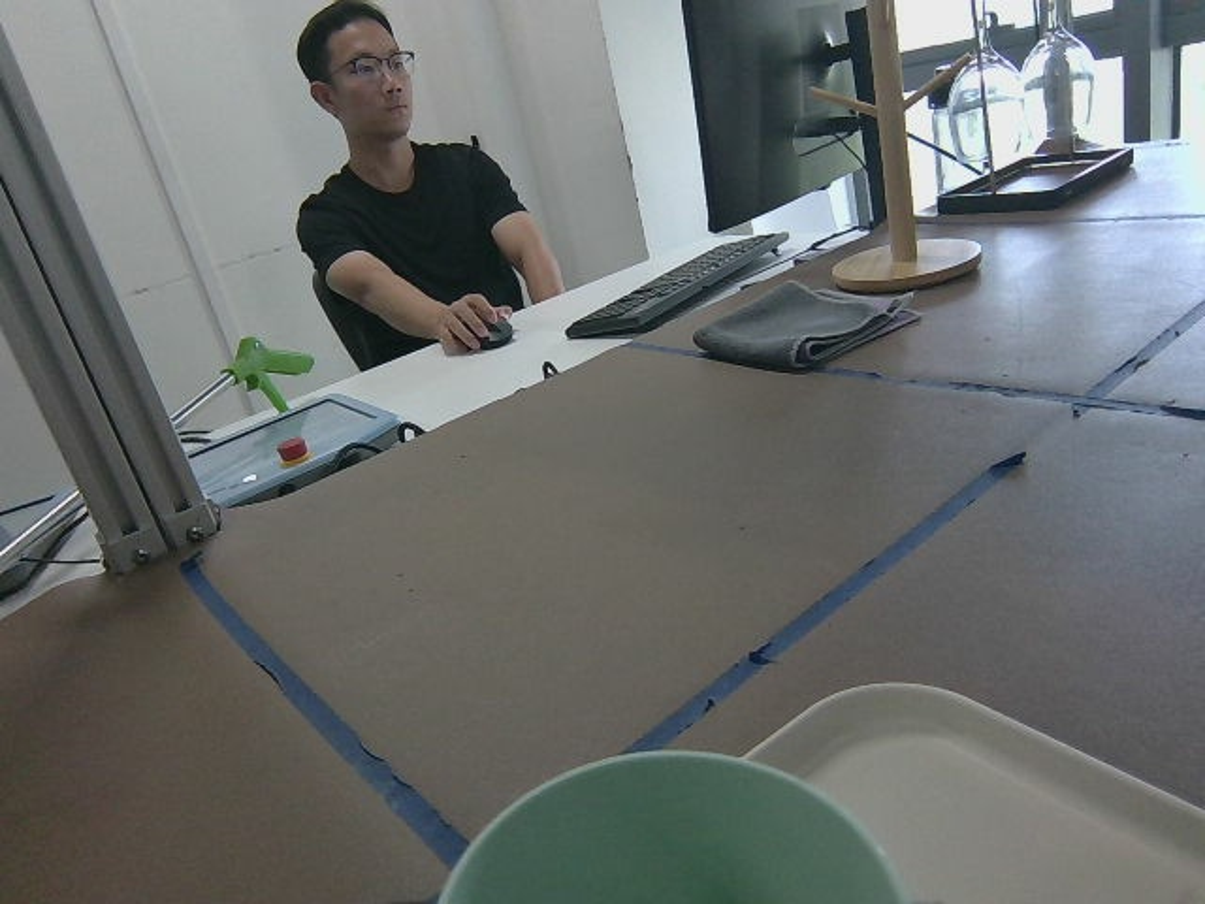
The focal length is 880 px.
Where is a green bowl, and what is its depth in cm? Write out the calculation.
Position in the image: (671, 827)
Endpoints: (486, 827), (859, 827)
Apparent span = 859 − 486 = 373 px
Real span ≈ 8.0 cm
Depth = focal length × real span / apparent span = 880 × 8.0 / 373 = 18.9 cm
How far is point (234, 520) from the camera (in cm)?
60.1
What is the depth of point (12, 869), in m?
0.320
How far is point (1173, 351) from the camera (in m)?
0.505
